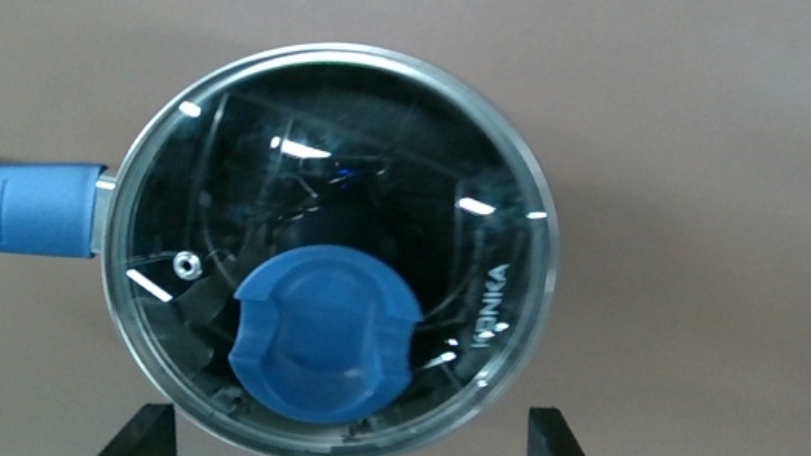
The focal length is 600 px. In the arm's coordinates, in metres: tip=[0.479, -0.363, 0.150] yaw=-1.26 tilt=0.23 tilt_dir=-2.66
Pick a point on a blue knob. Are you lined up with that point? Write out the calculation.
Blue knob: pixel (323, 333)
Where the gripper would land: (356, 355)
Gap right in the picture ≈ -0.010 m
Gap up in the picture ≈ 0.007 m
Picture right, in the arm's axes = (cos(yaw), sin(yaw)) = (cos(-1.26), sin(-1.26)) = (0.306, -0.952)
Picture up, in the arm's axes = (-sin(yaw), cos(yaw)) = (0.952, 0.306)
Move = gap right × picture right + gap up × picture up = -0.010 × (0.306, -0.952) + 0.007 × (0.952, 0.306) = (0.004, 0.012) m
Goal = tip + move = (0.479, -0.363) + (0.004, 0.012) = (0.483, -0.351) m
Distance to move = √(0.004² + 0.012²) = 0.013 m
Lined up (within 0.02 m)? 0.013 < 0.02, so yes
